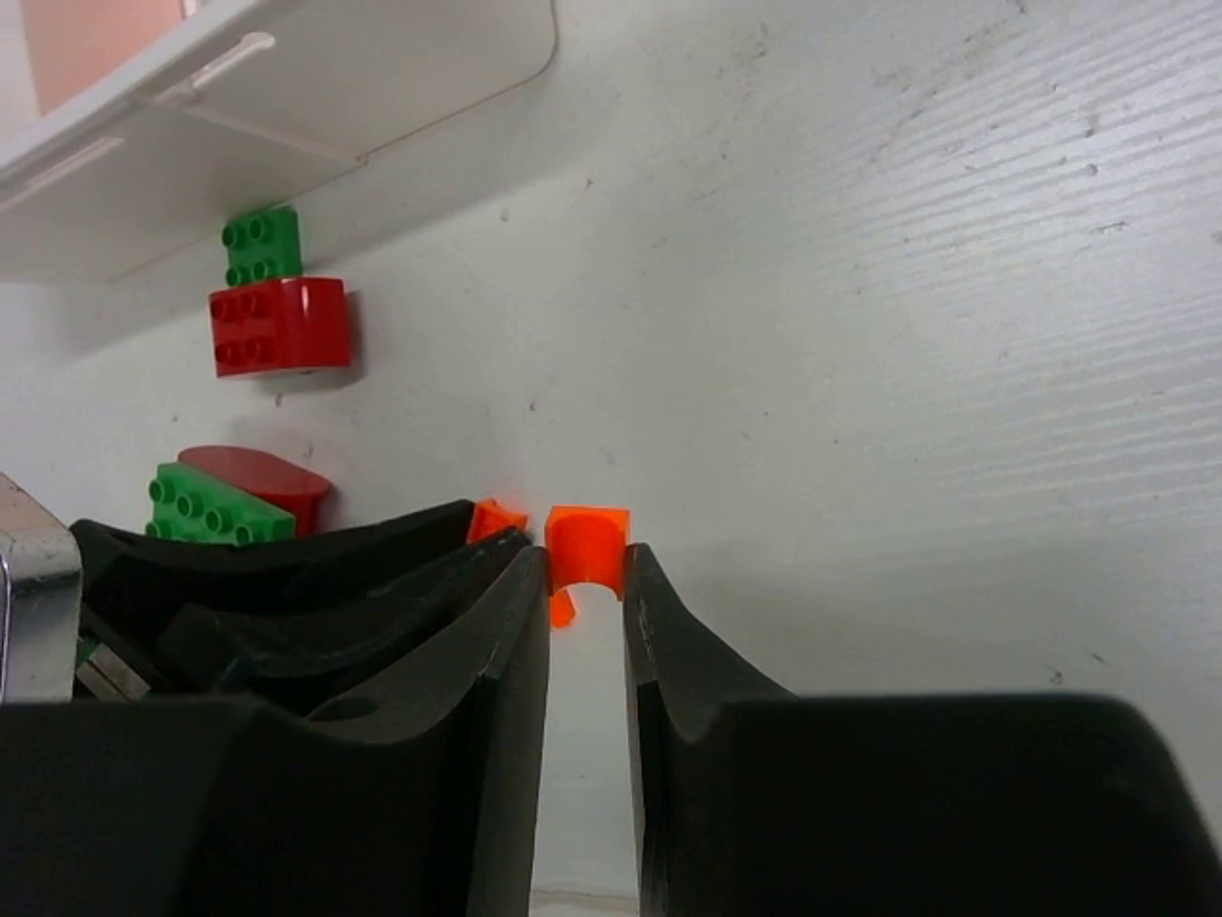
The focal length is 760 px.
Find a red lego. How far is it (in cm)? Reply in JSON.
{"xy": [287, 323], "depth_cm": 26.5}
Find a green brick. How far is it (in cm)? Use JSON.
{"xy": [197, 507], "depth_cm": 26.0}
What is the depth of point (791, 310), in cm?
21.1
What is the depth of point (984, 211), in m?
0.187
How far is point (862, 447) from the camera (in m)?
0.205
